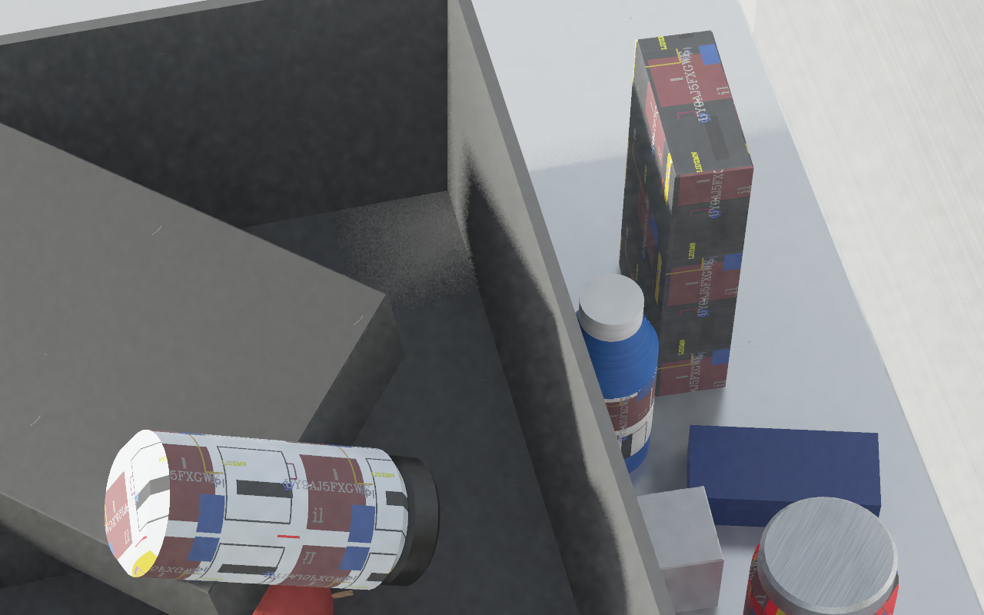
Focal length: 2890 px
Query: how long the jar at [269, 512] in real life
Report lengths in centimetres.
Result: 14
Query: Which one's nearer, the jar at [269, 512] or the block at [780, 470]?
Result: jar
Query: What is the depth value of the box at [685, 206]? Report lengths in centimetres.
Result: 133
Query: Is the jar at [269, 512]'s width under 3.6cm? (yes/no)
Result: No.
